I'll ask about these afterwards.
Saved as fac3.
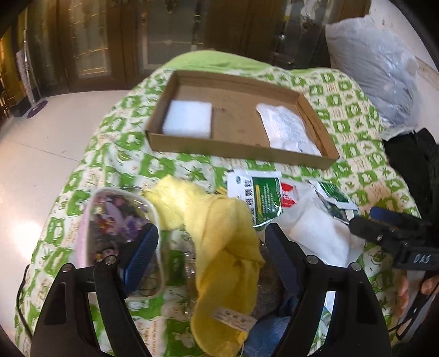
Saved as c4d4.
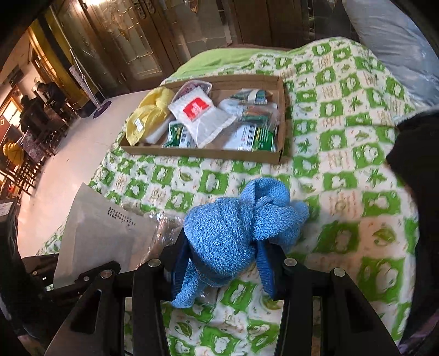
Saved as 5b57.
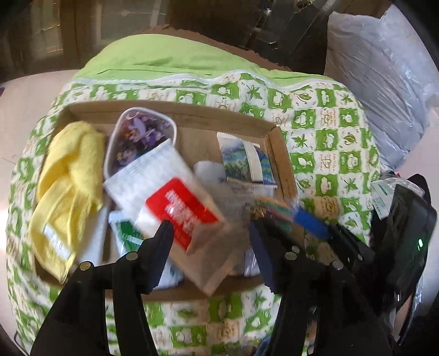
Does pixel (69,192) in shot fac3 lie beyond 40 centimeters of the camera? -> nope
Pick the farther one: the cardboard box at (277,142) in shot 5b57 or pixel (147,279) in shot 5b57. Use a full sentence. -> From the camera's viewpoint, the farther of the cardboard box at (277,142) in shot 5b57 and pixel (147,279) in shot 5b57 is the cardboard box at (277,142) in shot 5b57.
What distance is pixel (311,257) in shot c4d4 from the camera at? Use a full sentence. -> Pixel (311,257) in shot c4d4 lies at roughly 15.2 centimeters from the camera.
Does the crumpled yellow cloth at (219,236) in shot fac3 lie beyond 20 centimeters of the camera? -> nope
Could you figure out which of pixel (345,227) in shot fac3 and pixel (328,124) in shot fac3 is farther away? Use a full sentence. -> Looking at pixel (345,227) in shot fac3 and pixel (328,124) in shot fac3, the one further back is pixel (328,124) in shot fac3.
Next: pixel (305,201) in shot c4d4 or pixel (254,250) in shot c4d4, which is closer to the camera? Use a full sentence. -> When pixel (305,201) in shot c4d4 and pixel (254,250) in shot c4d4 are compared by distance to the camera, the closer is pixel (254,250) in shot c4d4.
